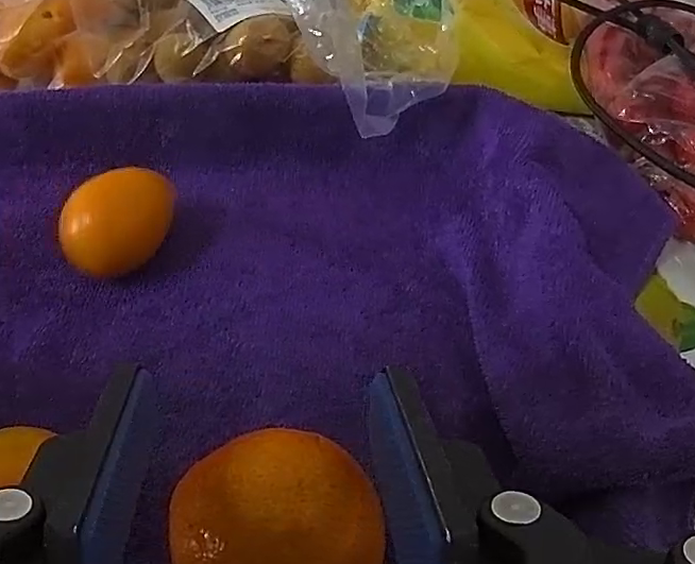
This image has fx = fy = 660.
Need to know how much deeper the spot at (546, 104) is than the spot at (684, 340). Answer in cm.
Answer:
My estimate is 6.4 cm.
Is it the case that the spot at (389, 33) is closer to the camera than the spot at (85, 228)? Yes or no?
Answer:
no
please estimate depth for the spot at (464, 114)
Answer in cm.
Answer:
Maybe 22.5 cm.
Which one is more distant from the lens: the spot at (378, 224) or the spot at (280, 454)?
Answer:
Probably the spot at (378, 224).
